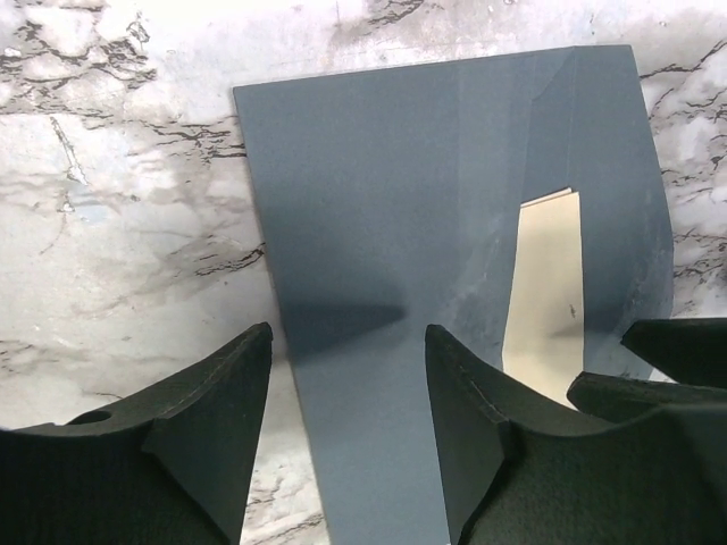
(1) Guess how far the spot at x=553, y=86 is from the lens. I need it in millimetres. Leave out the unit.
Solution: 148
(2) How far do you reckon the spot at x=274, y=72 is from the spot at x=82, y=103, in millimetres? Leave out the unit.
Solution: 50
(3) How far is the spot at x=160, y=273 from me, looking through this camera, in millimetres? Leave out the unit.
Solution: 136
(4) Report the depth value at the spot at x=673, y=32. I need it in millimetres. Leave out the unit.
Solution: 153
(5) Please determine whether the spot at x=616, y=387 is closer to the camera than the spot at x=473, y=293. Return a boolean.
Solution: True
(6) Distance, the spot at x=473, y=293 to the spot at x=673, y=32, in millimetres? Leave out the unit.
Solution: 114
